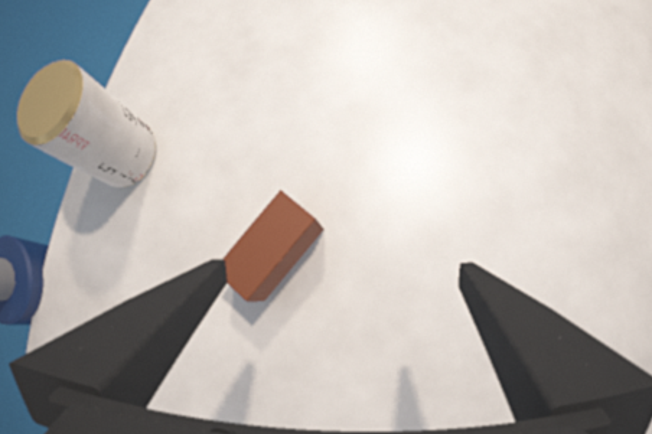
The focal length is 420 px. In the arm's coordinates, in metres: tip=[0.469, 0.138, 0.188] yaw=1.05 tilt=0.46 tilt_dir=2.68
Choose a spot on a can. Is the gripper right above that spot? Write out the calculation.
Can: at (84, 126)
Going straight down, the gripper lands at: (357, 284)
Offset right in the picture ≈ -0.185 m
Offset up in the picture ≈ 0.091 m
Picture right, in the arm's axes = (cos(yaw), sin(yaw)) = (cos(1.05), sin(1.05)) = (0.498, 0.867)
Picture up, in the arm's axes = (-sin(yaw), cos(yaw)) = (-0.867, 0.498)
Move = offset right × picture right + offset up × picture up = -0.185 × (0.498, 0.867) + 0.091 × (-0.867, 0.498) = (-0.171, -0.115) m
Goal = tip + move = (0.469, 0.138) + (-0.171, -0.115) = (0.298, 0.023) m
Length of the move = √((-0.171)² + (-0.115)²) = 0.206 m
Lined up (within 0.02 m)? 0.206 ≥ 0.02, so no
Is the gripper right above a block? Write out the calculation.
Block: at (270, 248)
Going straight down, the gripper lands at: (357, 284)
Offset right in the picture ≈ -0.056 m
Offset up in the picture ≈ 0.021 m
Picture right, in the arm's axes = (cos(yaw), sin(yaw)) = (cos(1.05), sin(1.05)) = (0.498, 0.867)
Picture up, in the arm's axes = (-sin(yaw), cos(yaw)) = (-0.867, 0.498)
Move = offset right × picture right + offset up × picture up = -0.056 × (0.498, 0.867) + 0.021 × (-0.867, 0.498) = (-0.046, -0.038) m
Goal = tip + move = (0.469, 0.138) + (-0.046, -0.038) = (0.423, 0.100) m
Length of the move = √((-0.046)² + (-0.038)²) = 0.060 m
Lined up (within 0.02 m)? 0.060 ≥ 0.02, so no
